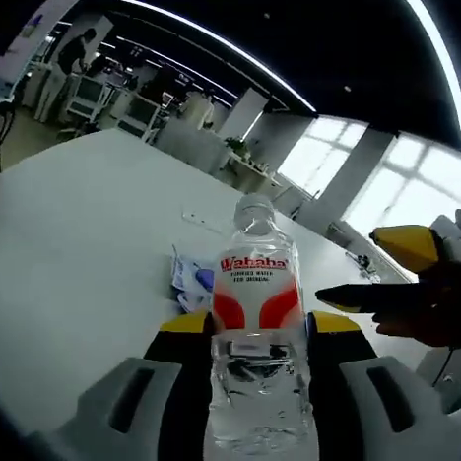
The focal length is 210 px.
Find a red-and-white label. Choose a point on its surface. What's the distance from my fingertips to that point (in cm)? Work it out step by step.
Where the fingertips would meet: pixel (256, 302), depth: about 12.4 cm
Red-and-white label: pixel (255, 293), depth: about 9.5 cm
Forward = object depth - fingertip depth = 9.5 - 12.4 = -2.9 cm
Right of the fingertips: about 0.0 cm
Down from the fingertips: about -1.7 cm
Straight-line distance = sqrt(forward^2 + right^2 + down^2) = sqrt((-2.9)^2 + 0.0^2 + (-1.7)^2) = 3.4 cm
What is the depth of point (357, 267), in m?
1.369
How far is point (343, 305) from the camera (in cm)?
17.7
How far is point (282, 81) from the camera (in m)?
3.638
